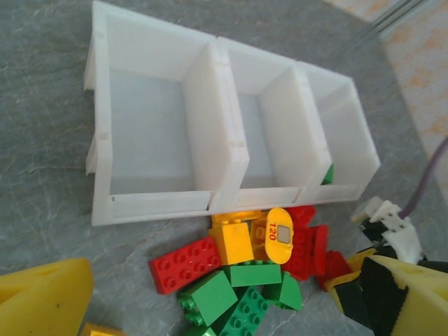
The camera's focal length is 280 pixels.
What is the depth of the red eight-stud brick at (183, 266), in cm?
26.8
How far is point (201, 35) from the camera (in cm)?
28.0
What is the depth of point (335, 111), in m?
0.415
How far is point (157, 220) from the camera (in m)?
0.251
